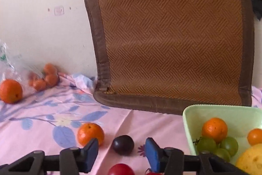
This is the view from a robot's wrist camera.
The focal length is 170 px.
How wide is the dark plum at column 122, row 144, so I know how far to open the claw?
~3.0 centimeters

Estimate how far the dark plum at column 122, row 144 lies from the green basket at column 244, row 113 in the physical scene.
~20.7 centimeters

